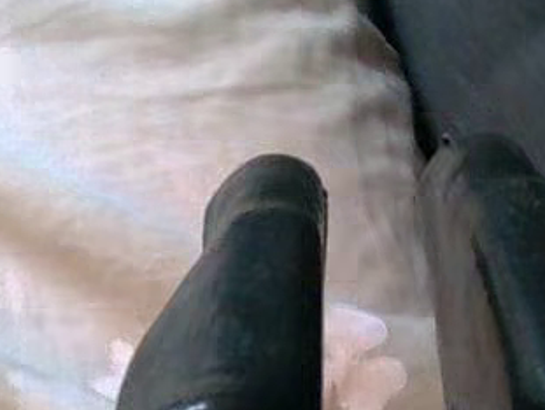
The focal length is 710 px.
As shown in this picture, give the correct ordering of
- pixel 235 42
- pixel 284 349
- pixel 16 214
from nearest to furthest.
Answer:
pixel 284 349 → pixel 16 214 → pixel 235 42

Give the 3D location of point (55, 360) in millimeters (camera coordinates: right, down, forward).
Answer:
(-64, 46, 214)

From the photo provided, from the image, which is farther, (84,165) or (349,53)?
(349,53)

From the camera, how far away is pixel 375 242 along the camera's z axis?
0.822 feet

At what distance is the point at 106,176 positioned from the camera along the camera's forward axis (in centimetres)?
24.7

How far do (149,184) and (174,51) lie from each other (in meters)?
0.06

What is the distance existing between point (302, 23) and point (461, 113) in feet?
0.25

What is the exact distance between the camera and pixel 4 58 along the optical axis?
0.26 meters

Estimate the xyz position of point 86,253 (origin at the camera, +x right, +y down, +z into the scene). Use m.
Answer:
(-0.059, 0.016, 0.233)

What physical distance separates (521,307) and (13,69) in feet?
0.77

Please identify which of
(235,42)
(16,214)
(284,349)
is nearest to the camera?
(284,349)

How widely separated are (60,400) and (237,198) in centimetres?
14.6

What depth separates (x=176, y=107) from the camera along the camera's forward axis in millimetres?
267

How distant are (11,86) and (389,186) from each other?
0.14m

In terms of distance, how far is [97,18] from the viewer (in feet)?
0.90

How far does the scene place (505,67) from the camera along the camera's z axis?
0.875 feet

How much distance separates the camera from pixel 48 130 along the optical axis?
0.822ft

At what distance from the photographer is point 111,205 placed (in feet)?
0.79

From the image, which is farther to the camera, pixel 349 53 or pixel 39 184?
pixel 349 53

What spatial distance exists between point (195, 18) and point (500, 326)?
24.7 centimetres

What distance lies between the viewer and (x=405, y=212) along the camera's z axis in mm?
263

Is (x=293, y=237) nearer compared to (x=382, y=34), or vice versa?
(x=293, y=237)

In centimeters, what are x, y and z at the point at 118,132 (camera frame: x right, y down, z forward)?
(-5.3, -2.5, 25.6)
